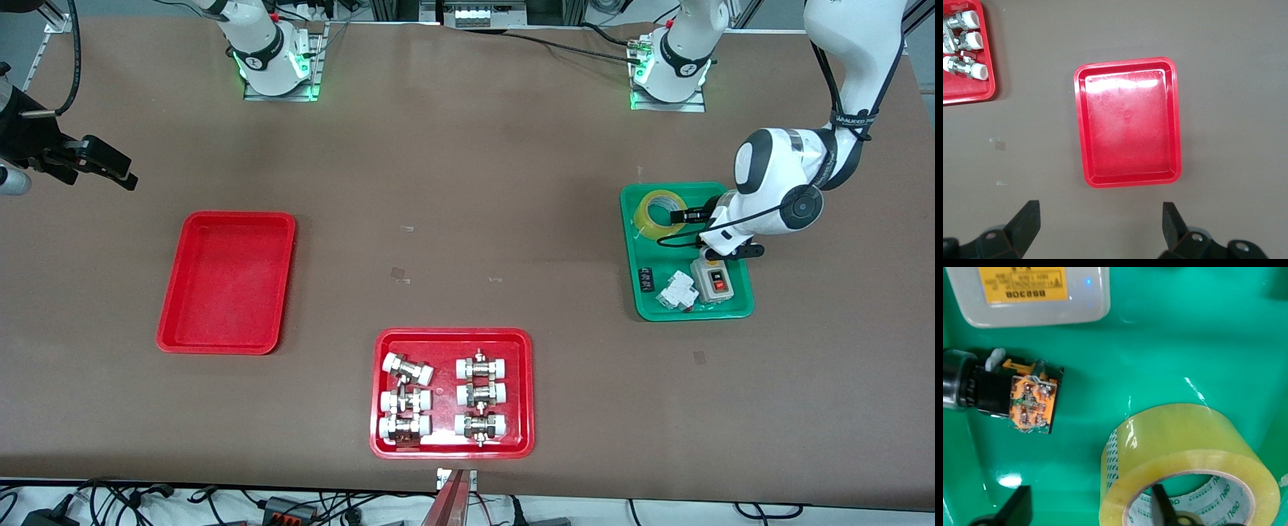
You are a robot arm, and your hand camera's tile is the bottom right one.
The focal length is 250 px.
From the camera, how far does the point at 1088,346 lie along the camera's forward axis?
0.496 ft

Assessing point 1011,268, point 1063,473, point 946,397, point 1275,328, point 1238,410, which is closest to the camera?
point 1011,268

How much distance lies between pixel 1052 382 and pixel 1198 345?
9.0cm

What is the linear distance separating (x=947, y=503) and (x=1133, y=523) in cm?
13.0

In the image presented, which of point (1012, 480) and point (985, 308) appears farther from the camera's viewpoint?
point (1012, 480)

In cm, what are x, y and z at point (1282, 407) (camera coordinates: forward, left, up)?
(17.3, -11.4, -0.8)

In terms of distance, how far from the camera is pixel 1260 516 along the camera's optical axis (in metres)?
0.158

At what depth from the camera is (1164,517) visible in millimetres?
118

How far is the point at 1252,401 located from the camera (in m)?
0.173

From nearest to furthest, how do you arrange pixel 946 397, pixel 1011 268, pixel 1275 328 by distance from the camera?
1. pixel 1011 268
2. pixel 946 397
3. pixel 1275 328

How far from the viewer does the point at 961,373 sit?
4.95 inches

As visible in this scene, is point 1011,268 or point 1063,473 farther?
point 1063,473

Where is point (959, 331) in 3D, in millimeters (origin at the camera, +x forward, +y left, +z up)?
(142, 91, 38)

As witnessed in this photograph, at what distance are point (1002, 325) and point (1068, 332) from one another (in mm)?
55

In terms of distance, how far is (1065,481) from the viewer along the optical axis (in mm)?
203

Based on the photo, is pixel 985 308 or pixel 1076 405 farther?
pixel 1076 405

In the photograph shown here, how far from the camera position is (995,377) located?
0.128 m

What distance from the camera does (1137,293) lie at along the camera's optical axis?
138 millimetres

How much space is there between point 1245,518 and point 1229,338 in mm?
115

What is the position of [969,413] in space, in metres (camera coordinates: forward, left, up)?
(0.167, 0.100, -0.012)

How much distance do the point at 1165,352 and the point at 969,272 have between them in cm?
10.9

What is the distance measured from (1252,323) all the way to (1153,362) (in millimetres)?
62

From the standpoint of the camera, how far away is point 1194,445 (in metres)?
0.136
